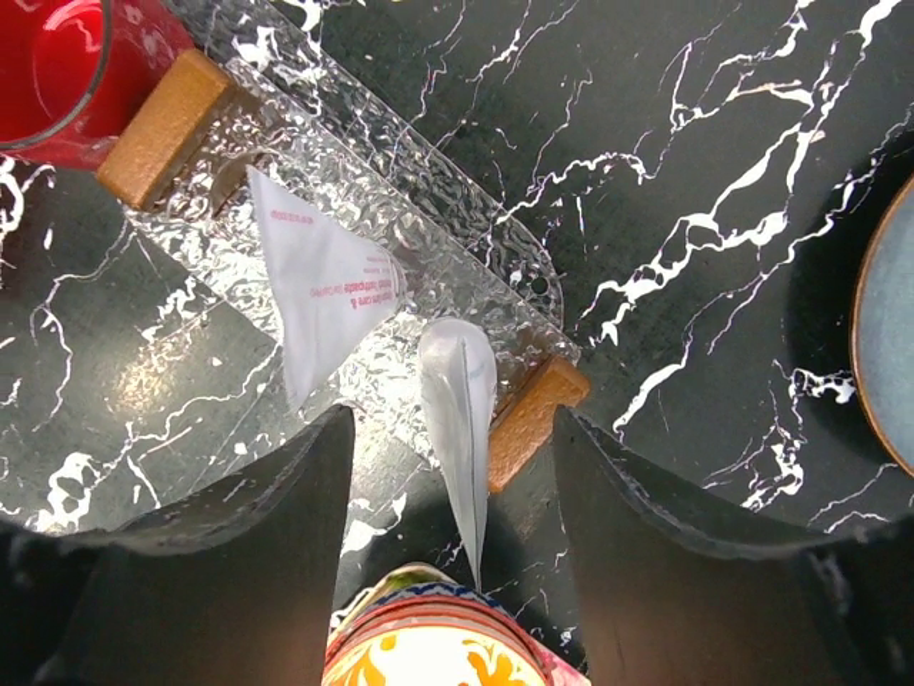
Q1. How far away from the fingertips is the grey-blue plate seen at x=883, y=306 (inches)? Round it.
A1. 10

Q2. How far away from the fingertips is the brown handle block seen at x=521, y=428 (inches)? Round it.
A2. 3

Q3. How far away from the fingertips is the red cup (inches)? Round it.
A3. 10

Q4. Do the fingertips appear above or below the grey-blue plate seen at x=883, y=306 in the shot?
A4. below

